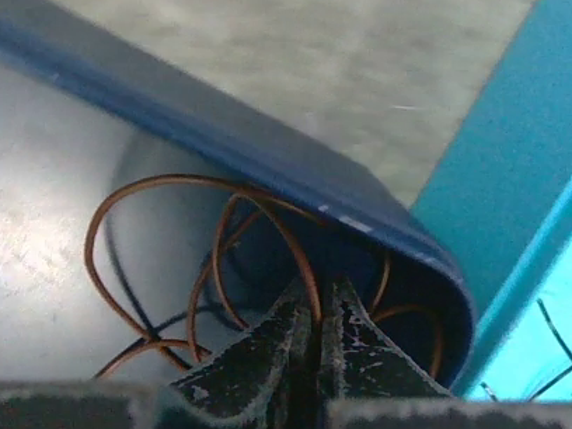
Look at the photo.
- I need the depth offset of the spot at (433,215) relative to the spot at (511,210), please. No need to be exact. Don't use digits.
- three centimetres
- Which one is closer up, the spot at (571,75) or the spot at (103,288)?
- the spot at (571,75)
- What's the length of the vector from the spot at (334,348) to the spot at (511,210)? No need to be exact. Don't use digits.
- six centimetres
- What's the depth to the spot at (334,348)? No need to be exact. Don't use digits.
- nine centimetres
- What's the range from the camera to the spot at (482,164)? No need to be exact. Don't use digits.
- fifteen centimetres
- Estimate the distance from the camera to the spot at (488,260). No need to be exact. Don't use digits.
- thirteen centimetres
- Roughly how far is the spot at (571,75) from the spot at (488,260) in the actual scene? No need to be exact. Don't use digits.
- five centimetres
